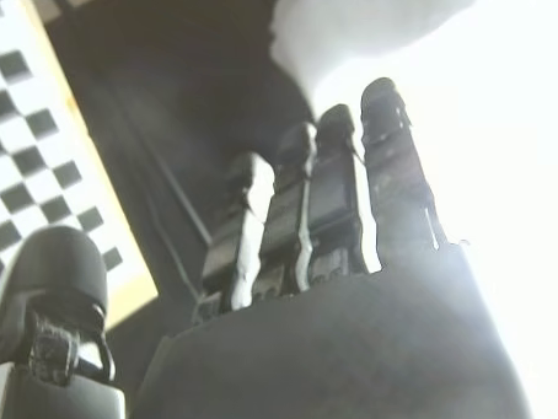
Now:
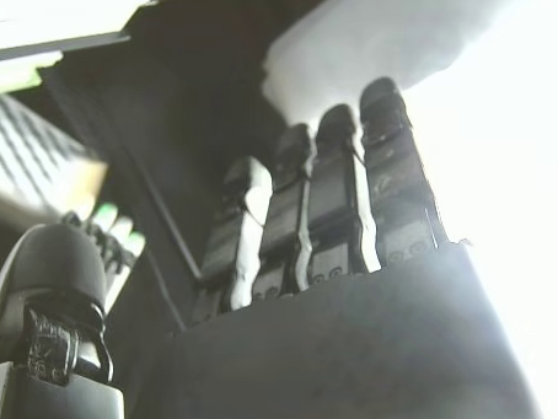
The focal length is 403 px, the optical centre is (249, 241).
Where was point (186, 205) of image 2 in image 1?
[202, 187]
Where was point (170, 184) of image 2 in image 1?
[184, 166]
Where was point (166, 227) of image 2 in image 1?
[184, 211]
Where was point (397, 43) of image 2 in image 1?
out of view
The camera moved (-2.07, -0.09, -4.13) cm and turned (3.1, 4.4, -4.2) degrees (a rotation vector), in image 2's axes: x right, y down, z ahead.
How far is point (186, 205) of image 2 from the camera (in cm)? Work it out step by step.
Same point in image 1: (202, 187)
Lens distortion: small
With the camera's turn undone = (202, 187) rotated by (-3.1, -4.4, 4.2) degrees = (174, 204)
Shift in x = 174 - 186 = -12 px
Pixels from centre = 174 - 249 = -75 px
Depth = (focal length * move right - pixels from centre * move ahead) / shift = (403 * (-2.07) - (-75) * (-4.13)) / (-12) = (-834.21 - 309.75) / (-12) = -1143.96 / (-12) = 95.3 cm
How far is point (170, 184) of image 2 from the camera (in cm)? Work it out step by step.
Same point in image 1: (184, 166)
Lens distortion: small
With the camera's turn undone = (184, 166) rotated by (-3.1, -4.4, 4.2) degrees = (157, 182)
Shift in x = 157 - 170 = -13 px
Pixels from centre = 157 - 249 = -92 px
Depth = (focal length * move right - pixels from centre * move ahead) / shift = (403 * (-2.07) - (-92) * (-4.13)) / (-13) = (-834.21 - 379.96) / (-13) = -1214.17 / (-13) = 93.4 cm
